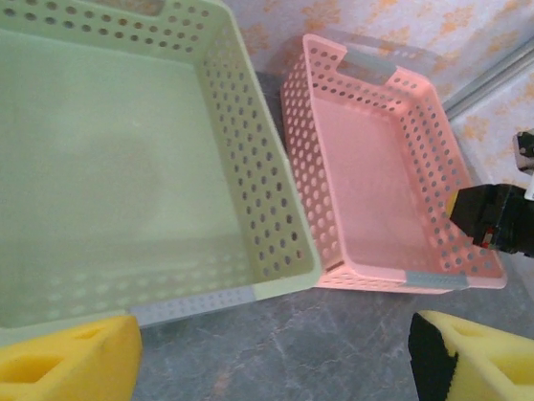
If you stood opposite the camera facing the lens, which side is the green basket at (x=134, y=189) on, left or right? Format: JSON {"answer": "right"}
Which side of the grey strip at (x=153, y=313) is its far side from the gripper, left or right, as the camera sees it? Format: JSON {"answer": "left"}
